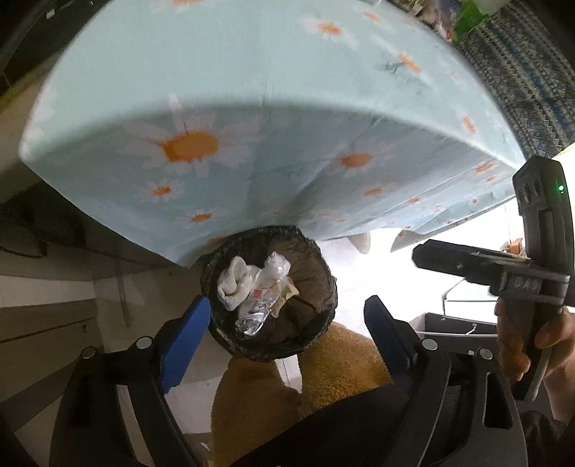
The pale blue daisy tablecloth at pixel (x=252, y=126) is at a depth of 8.2cm.
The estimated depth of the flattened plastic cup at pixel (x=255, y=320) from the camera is 40.9cm.
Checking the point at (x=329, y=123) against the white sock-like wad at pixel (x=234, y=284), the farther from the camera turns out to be the white sock-like wad at pixel (x=234, y=284).
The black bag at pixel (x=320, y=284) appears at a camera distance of 43.8cm.
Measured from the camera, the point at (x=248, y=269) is 43.8cm away.
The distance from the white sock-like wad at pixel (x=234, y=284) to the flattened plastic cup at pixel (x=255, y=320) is 8.2cm.
